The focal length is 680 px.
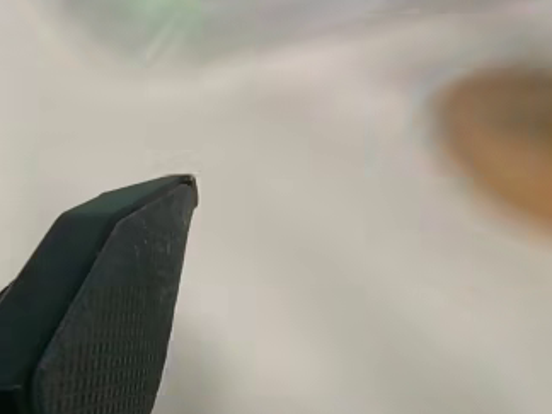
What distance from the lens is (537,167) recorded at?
265mm

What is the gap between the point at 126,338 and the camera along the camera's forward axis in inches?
3.09

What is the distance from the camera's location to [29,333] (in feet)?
0.214

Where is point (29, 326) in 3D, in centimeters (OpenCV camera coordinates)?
(-2.2, 1.1, 6.6)

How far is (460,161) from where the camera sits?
270mm

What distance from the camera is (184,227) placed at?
0.100 meters

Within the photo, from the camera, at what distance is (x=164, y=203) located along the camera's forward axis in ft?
0.300

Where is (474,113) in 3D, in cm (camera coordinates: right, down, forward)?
(9.0, -4.2, 29.5)

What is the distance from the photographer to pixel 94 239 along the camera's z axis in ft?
0.246

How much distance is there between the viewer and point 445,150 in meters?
0.282

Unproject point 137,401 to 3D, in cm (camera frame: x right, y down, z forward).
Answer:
(-1.6, 2.2, 8.2)

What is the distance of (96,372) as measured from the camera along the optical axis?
72mm
